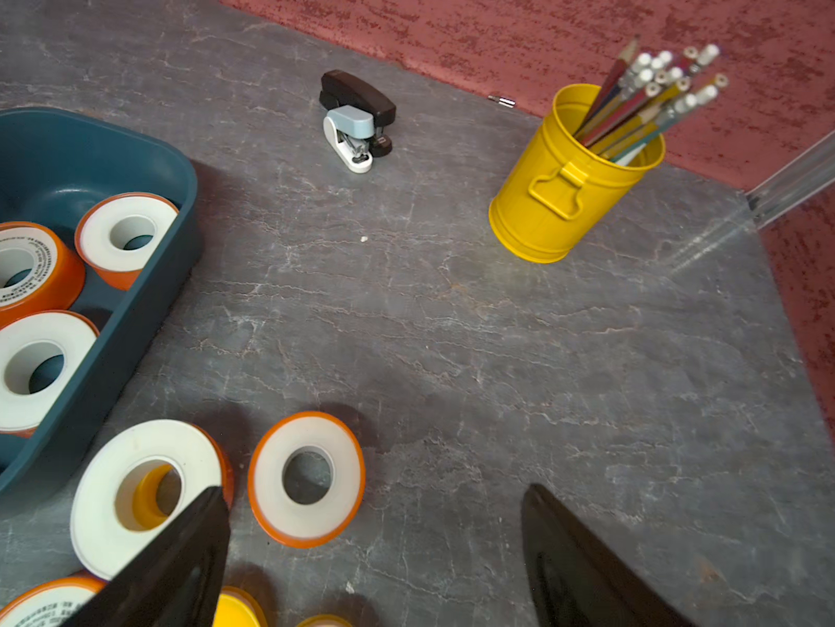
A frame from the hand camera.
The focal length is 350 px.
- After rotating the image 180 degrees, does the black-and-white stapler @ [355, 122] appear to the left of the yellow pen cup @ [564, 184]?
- No
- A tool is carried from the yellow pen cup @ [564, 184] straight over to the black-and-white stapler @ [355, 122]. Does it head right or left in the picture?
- Left
